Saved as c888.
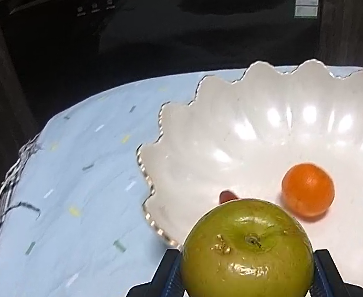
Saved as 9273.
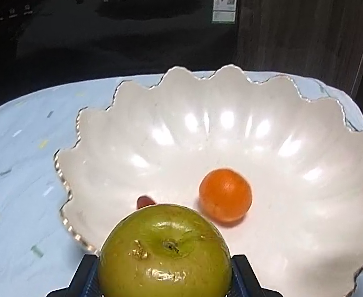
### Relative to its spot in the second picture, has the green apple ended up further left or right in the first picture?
Right

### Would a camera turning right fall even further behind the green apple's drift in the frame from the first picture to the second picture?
Yes

